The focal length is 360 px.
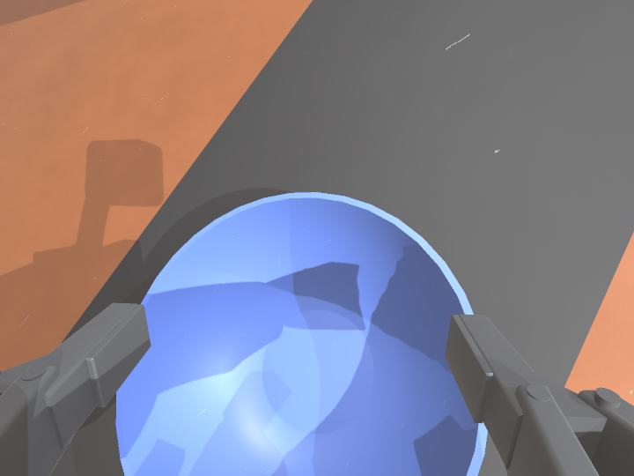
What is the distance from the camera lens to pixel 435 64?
255 millimetres

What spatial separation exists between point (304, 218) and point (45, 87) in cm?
37.1

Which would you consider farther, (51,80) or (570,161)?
(51,80)

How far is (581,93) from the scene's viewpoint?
8.58 inches

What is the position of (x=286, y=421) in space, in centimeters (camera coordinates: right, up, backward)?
(-1.6, -9.8, -19.2)

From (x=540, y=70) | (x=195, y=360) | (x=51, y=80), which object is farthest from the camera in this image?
(x=51, y=80)

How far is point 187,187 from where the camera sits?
27.6 cm

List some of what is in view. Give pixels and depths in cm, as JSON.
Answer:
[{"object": "bowl", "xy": [299, 351], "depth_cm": 20.4}]

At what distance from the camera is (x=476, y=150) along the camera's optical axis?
0.223m

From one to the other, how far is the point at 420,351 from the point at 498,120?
153 millimetres

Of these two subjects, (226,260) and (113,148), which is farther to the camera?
(113,148)

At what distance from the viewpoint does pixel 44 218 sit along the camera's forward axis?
1.011 feet

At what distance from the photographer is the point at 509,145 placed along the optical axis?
0.718ft

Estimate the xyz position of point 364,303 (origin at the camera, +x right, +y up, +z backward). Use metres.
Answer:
(0.026, -0.036, -0.200)

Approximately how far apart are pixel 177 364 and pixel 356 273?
0.348ft

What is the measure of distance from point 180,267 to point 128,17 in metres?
0.348

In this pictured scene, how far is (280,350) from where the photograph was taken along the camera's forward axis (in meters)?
0.207

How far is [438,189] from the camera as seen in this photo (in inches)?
8.69
